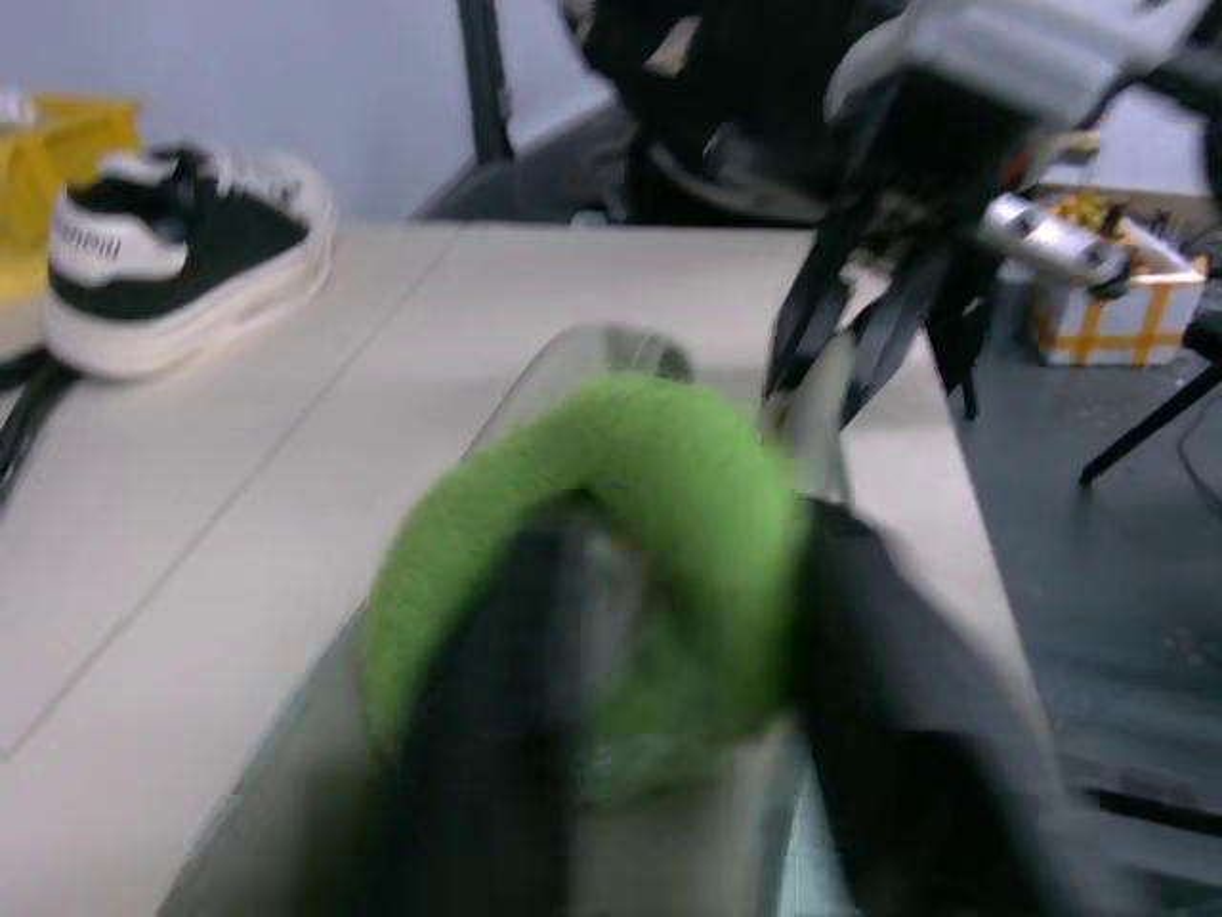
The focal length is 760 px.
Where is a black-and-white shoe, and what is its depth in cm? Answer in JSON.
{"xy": [188, 247], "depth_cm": 46.8}
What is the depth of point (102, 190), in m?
0.45
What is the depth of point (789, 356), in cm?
19.2
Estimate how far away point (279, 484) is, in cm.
39.5
